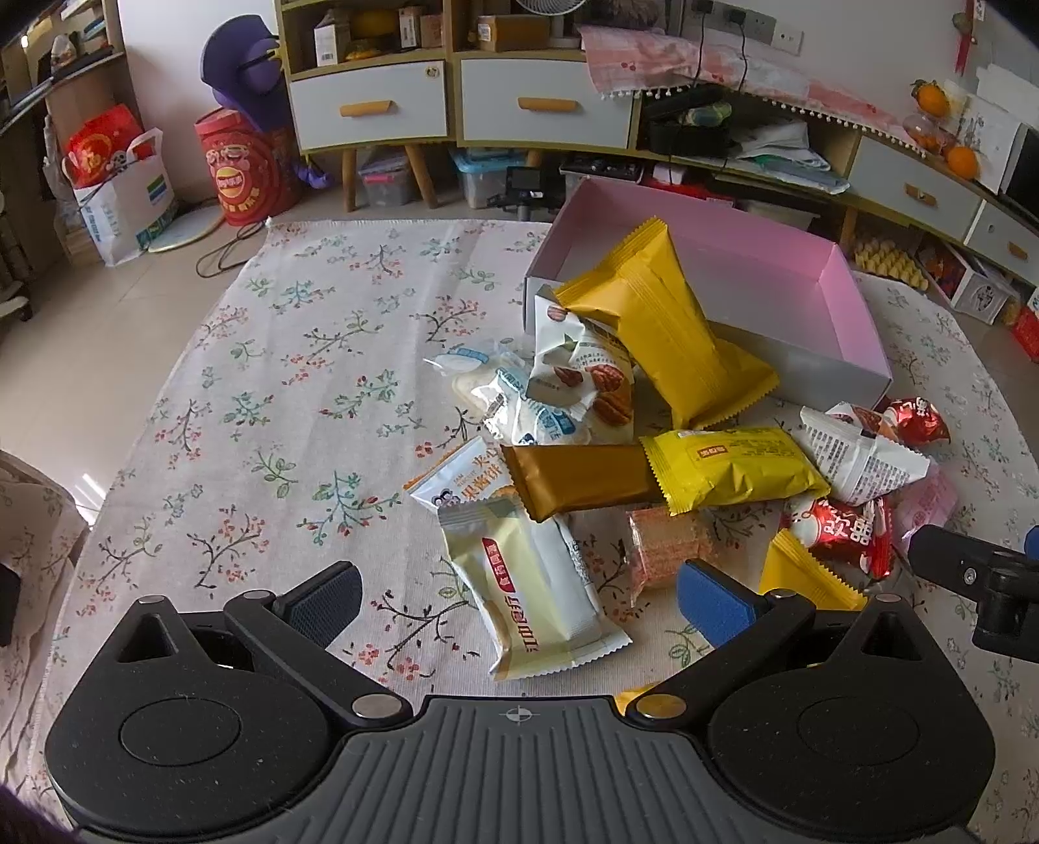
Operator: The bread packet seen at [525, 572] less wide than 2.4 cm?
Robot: No.
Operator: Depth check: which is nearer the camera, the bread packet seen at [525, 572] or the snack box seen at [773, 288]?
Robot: The bread packet.
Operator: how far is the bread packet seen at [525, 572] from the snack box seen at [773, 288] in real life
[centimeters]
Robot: 33.9 cm.
